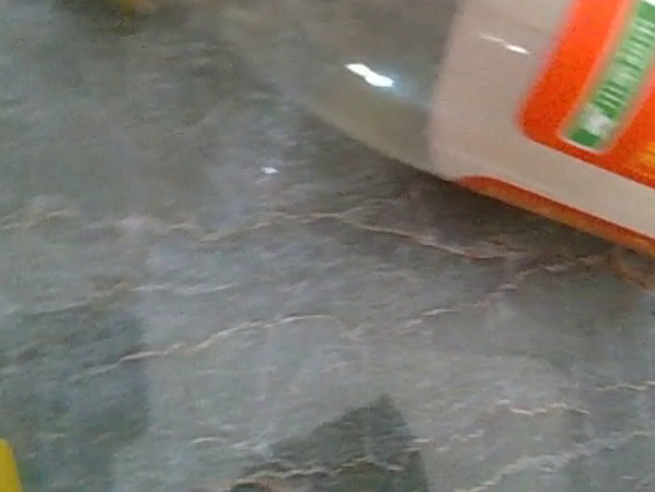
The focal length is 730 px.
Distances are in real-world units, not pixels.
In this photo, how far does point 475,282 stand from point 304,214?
0.122ft

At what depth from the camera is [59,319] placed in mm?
116

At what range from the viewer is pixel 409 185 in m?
0.141

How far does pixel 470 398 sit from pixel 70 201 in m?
0.080

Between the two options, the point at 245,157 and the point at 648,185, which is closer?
the point at 648,185

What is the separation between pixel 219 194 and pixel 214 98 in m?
0.018

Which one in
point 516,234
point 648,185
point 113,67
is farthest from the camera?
point 516,234

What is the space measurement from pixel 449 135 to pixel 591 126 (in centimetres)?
2.0

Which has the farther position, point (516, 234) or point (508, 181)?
point (516, 234)

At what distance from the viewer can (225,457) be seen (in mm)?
121

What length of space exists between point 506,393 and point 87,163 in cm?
8.8

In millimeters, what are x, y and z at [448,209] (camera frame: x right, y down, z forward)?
(24, -7, 143)

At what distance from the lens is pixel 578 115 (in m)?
0.096

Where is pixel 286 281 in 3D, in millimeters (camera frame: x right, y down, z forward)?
(-7, 6, 129)

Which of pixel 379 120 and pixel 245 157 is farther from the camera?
pixel 245 157

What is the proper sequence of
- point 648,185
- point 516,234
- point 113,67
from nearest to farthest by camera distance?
point 648,185, point 113,67, point 516,234

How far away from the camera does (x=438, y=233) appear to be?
0.464ft

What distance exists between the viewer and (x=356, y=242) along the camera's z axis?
0.443ft

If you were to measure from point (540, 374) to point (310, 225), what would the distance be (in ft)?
0.181

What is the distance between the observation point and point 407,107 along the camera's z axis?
0.335 ft

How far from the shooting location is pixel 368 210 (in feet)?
0.449

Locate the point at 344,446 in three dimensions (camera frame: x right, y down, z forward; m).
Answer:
(0.003, 0.034, 0.128)

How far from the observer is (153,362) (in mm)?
119
